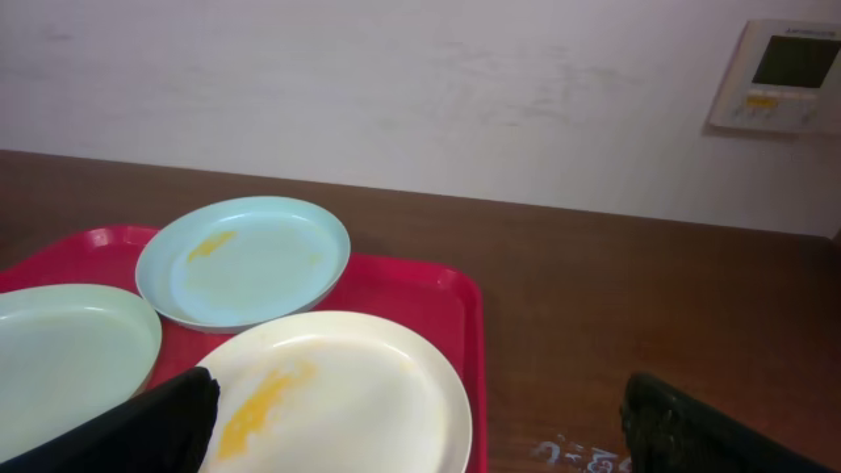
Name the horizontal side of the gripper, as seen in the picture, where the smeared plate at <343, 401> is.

left

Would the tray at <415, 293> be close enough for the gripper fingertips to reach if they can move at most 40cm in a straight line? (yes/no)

yes

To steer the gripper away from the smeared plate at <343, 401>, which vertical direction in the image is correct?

up

